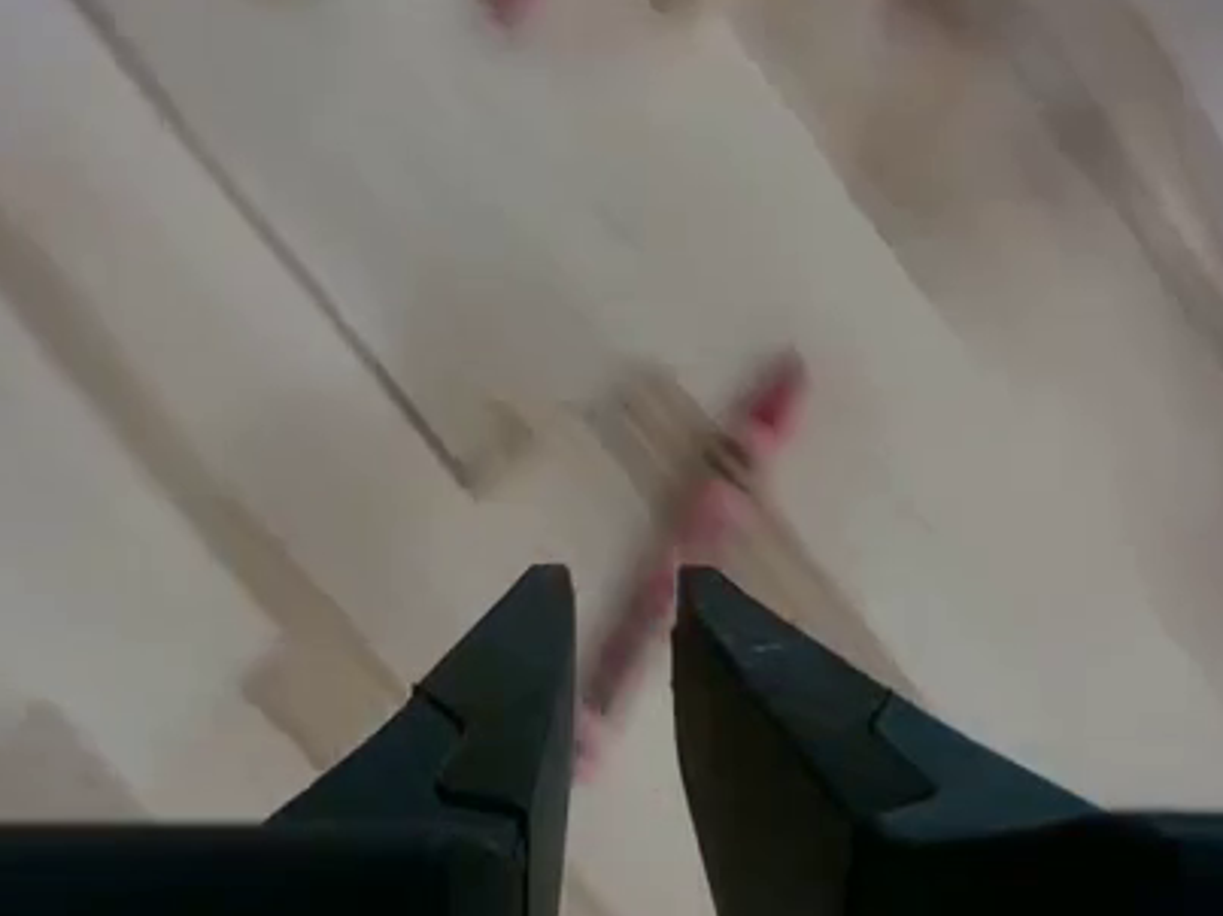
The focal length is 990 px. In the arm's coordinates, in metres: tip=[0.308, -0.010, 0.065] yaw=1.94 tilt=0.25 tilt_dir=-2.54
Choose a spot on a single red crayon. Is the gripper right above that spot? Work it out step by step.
Single red crayon: at (690, 511)
Spot straight below the gripper: (623, 509)
Offset right in the image ≈ 0.012 m
Offset up in the image ≈ 0.001 m
Image right, in the arm's axes = (cos(yaw), sin(yaw)) = (cos(1.94), sin(1.94)) = (-0.361, 0.933)
Image up, in the arm's axes = (-sin(yaw), cos(yaw)) = (-0.933, -0.361)
Move = offset right · image right + offset up · image up = 0.012 · (-0.361, 0.933) + 0.001 · (-0.933, -0.361) = (-0.005, 0.011) m
New position = tip + move = (0.308, -0.010) + (-0.005, 0.011) = (0.303, 0.001) m
Length of the move = √((-0.005)² + 0.011²) = 0.012 m
Lined up (within 0.02 m)? 0.012 < 0.02, so yes
